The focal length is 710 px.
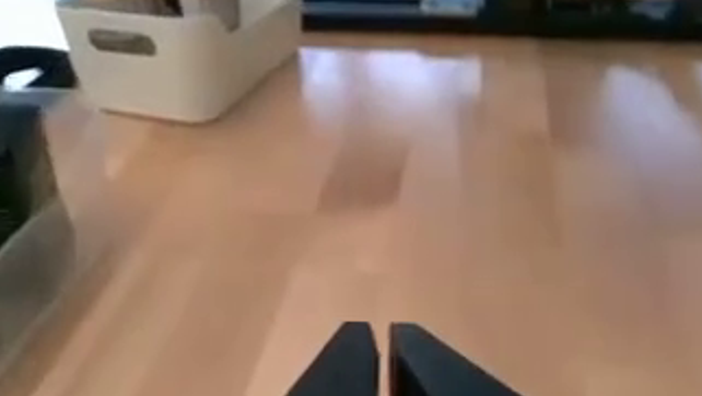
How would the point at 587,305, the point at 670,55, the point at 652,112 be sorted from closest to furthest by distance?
the point at 587,305, the point at 652,112, the point at 670,55

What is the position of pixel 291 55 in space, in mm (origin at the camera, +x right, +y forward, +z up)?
(-53, 626, 124)

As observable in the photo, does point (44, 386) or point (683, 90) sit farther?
point (683, 90)

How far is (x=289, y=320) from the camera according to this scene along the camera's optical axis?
1.107 feet

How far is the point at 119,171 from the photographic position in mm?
463

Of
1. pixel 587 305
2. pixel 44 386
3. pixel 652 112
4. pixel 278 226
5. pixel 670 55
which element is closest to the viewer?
pixel 44 386

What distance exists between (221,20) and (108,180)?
0.147m

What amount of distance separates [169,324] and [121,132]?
22.1 cm

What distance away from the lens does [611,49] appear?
62.0cm

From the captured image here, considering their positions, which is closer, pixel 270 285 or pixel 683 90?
pixel 270 285

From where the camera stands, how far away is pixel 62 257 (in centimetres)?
35.3

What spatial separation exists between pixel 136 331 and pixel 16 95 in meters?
0.146

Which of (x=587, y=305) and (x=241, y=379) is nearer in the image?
(x=241, y=379)

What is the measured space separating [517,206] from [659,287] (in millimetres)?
92

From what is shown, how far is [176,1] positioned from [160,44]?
44 mm

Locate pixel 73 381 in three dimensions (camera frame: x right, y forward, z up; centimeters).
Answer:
(-12.5, 30.4, -8.2)

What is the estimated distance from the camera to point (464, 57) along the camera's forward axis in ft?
2.022

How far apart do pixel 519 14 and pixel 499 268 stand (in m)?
0.347

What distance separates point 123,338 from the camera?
0.327 metres

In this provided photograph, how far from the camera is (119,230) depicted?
1.322ft

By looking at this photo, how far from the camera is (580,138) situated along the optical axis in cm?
48.8

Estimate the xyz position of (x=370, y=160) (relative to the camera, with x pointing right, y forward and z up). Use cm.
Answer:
(1.2, 46.8, 2.4)

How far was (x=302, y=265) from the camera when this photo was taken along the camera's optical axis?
1.227 ft
